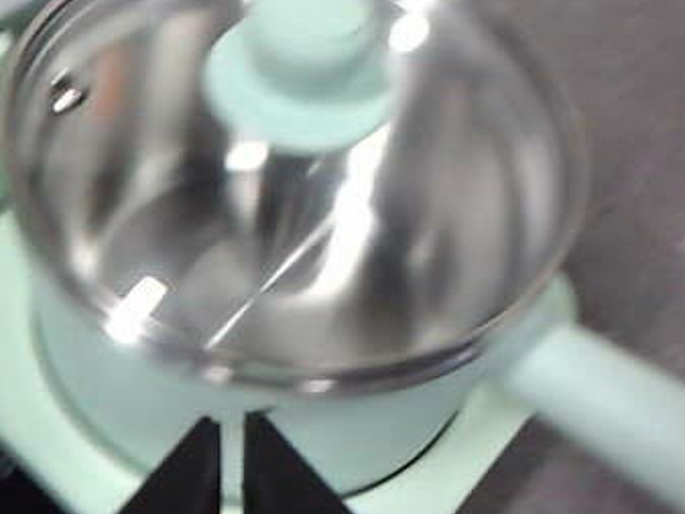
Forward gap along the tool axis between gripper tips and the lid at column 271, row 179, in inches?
Approximately 7.1 inches
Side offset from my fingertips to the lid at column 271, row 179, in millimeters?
Right by 14 millimeters
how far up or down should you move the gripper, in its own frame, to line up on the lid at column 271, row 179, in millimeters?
Down by 22 millimeters
